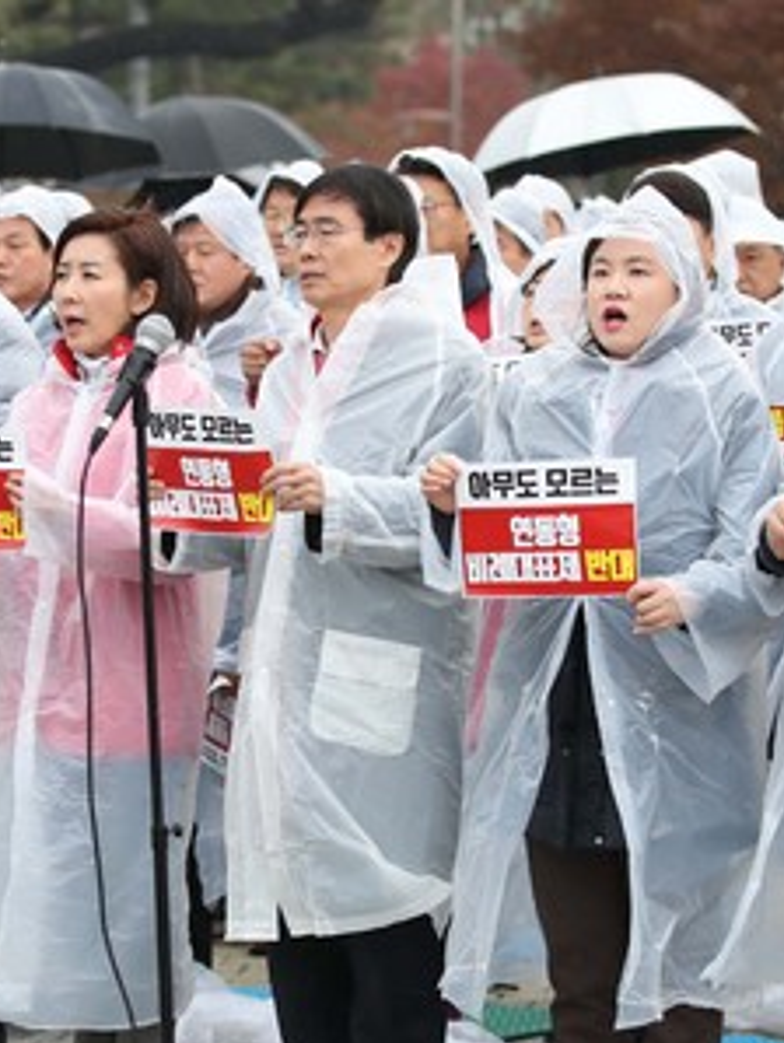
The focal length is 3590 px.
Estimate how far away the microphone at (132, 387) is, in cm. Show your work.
Opposite edges: (174, 320), (87, 452)
Real span across the line of sight ≈ 28.7 cm
Span in the image = √((174 - 87)² + (452 - 320)²) = 158 px
Depth = focal length × real span / span in the image = 3590 × 28.7 / 158 = 652.1 cm
